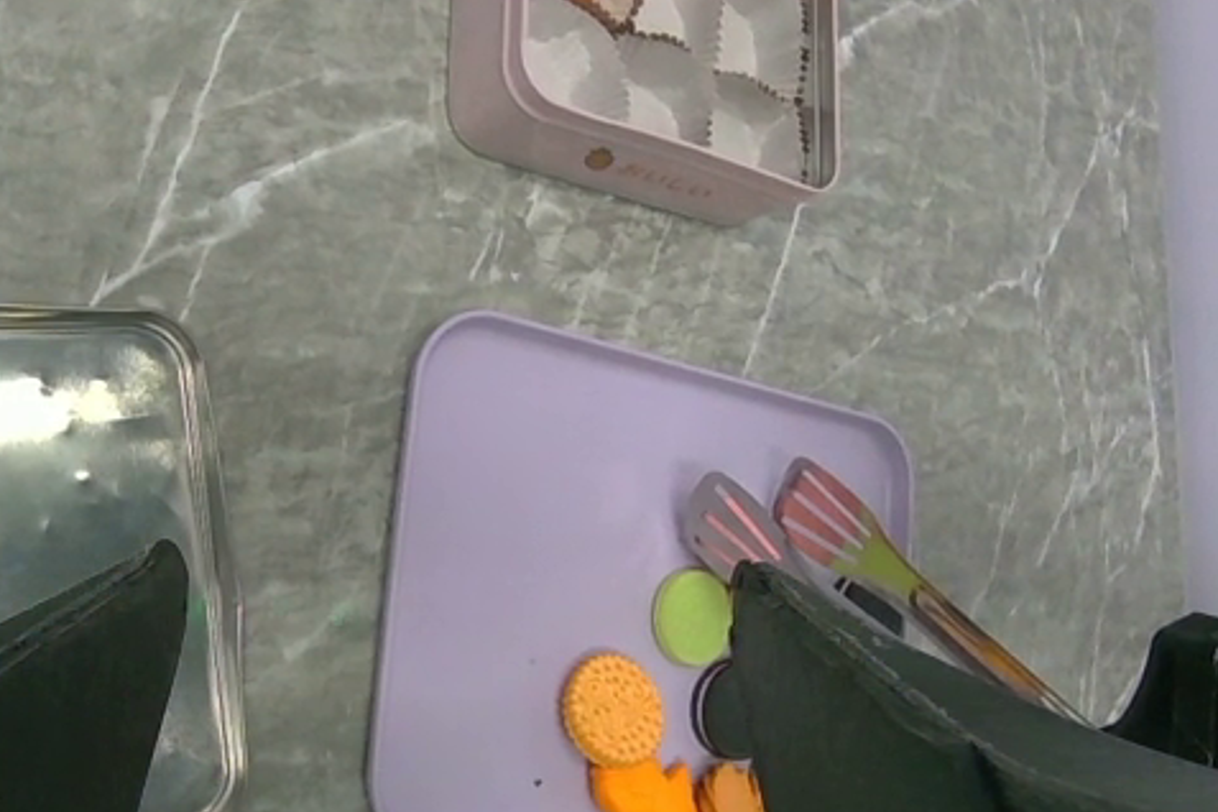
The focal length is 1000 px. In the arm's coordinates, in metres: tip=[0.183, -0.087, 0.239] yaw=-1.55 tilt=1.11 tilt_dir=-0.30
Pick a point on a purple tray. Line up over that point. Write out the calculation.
Purple tray: at (557, 450)
Where the gripper would land: (119, 582)
Gap right in the picture: about 0.179 m
Gap up in the picture: about 0.060 m
Picture right, in the arm's axes = (cos(yaw), sin(yaw)) = (cos(-1.55), sin(-1.55)) = (0.021, -1.000)
Picture up, in the arm's axes = (-sin(yaw), cos(yaw)) = (1.000, 0.021)
Move = gap right * picture right + gap up * picture up = 0.179 * (0.021, -1.000) + 0.060 * (1.000, 0.021) = (0.064, -0.178) m
New position = tip + move = (0.183, -0.087) + (0.064, -0.178) = (0.247, -0.265) m
Distance to move = sqrt(0.064^2 + (-0.178)^2) = 0.189 m
Already lined up (within 0.02 m)? 0.189 >= 0.02, so no
